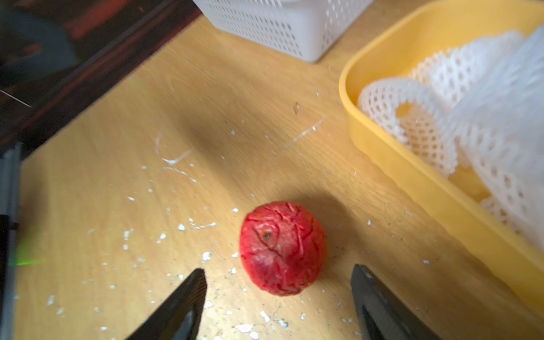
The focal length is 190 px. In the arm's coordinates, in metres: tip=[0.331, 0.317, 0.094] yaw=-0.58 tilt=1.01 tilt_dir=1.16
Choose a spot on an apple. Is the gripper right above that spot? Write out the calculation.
Apple: at (282, 251)
Where the gripper would land: (289, 278)
Error right in the image ≈ -0.003 m
Error up in the image ≈ 0.014 m
Image right, in the arm's axes = (cos(yaw), sin(yaw)) = (cos(-0.58), sin(-0.58)) = (0.836, -0.548)
Image up, in the arm's axes = (-sin(yaw), cos(yaw)) = (0.548, 0.836)
Move = error right × image right + error up × image up = -0.003 × (0.836, -0.548) + 0.014 × (0.548, 0.836) = (0.005, 0.013) m
Goal = tip + move = (0.331, 0.317) + (0.005, 0.013) = (0.336, 0.330) m
Distance to move = √(0.005² + 0.013²) = 0.014 m
Lined up (within 0.02 m)? 0.014 < 0.02, so yes
